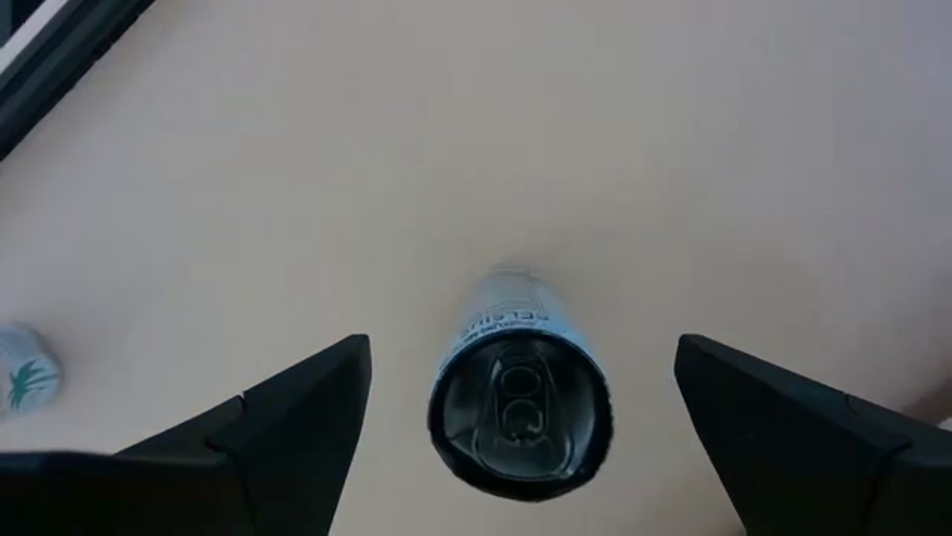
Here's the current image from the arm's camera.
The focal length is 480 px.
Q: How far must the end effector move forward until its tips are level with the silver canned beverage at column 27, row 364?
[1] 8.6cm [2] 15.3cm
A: 2
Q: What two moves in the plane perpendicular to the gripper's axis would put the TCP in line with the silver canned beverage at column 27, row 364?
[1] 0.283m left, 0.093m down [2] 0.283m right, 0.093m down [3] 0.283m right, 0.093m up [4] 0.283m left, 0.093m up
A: 1
